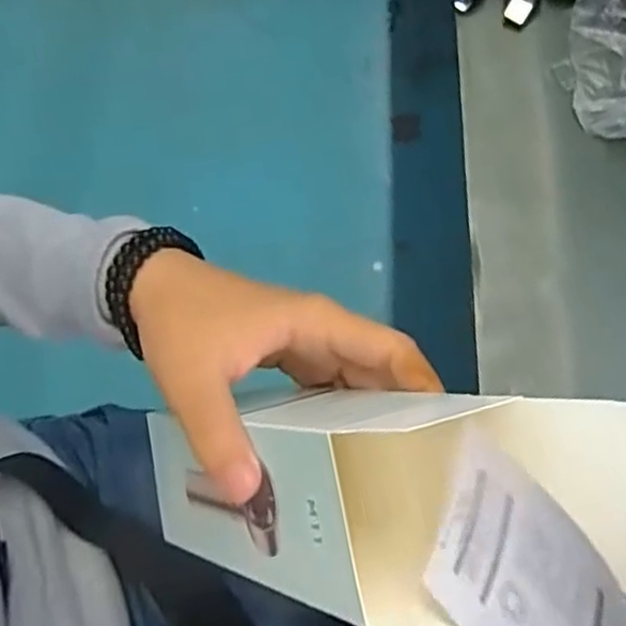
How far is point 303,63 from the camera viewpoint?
132.9 cm

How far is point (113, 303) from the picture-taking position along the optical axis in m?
0.32

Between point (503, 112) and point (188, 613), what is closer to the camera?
point (503, 112)

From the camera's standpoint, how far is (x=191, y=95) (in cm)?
137.1

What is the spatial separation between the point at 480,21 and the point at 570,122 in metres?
0.08

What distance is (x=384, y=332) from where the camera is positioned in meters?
0.28

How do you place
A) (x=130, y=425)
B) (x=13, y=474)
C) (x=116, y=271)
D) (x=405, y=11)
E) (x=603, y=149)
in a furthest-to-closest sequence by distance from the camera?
(x=405, y=11)
(x=130, y=425)
(x=13, y=474)
(x=603, y=149)
(x=116, y=271)

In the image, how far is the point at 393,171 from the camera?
1.21 metres

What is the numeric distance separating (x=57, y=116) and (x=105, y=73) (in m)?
0.12

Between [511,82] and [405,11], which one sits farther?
[405,11]

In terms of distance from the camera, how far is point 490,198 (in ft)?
1.24

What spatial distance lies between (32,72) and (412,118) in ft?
2.36

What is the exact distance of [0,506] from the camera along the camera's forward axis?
0.41 m

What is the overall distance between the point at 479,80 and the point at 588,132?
69 mm

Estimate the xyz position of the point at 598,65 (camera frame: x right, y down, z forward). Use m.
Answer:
(0.155, -0.134, 0.363)

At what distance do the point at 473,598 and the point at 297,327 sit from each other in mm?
121

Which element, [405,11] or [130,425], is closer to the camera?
[130,425]

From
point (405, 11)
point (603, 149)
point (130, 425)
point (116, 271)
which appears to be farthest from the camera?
point (405, 11)

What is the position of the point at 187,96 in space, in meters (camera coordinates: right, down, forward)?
(-0.232, -0.414, 1.373)

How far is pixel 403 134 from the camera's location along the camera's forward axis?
47.71 inches

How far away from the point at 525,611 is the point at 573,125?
270 mm

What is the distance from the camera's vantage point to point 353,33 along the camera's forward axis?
1.30 metres

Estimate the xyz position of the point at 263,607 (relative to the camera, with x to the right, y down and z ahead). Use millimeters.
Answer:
(-25, 167, 445)
